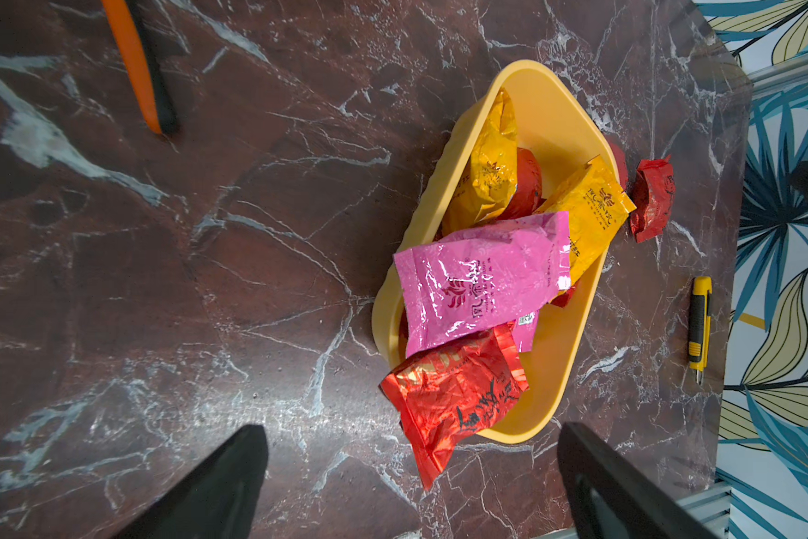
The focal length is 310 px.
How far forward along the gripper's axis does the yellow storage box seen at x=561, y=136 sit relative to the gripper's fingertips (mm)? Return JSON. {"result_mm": 231}
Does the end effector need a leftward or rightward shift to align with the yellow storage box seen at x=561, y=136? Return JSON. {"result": "right"}
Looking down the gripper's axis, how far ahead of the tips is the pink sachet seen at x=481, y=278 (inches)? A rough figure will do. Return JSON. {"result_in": 3}
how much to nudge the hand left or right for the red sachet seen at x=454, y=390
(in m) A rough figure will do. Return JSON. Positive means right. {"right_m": 0.02}
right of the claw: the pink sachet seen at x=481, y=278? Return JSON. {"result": true}
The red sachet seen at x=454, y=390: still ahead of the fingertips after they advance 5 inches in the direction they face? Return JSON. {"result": false}
